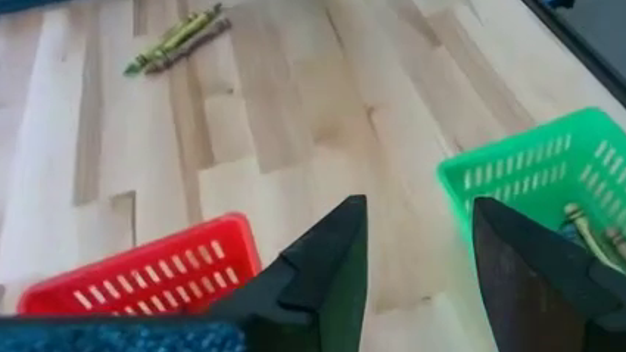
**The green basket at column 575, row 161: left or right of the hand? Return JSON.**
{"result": "right"}

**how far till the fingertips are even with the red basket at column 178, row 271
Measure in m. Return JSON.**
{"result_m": 0.118}

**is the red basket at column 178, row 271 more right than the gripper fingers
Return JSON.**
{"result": false}

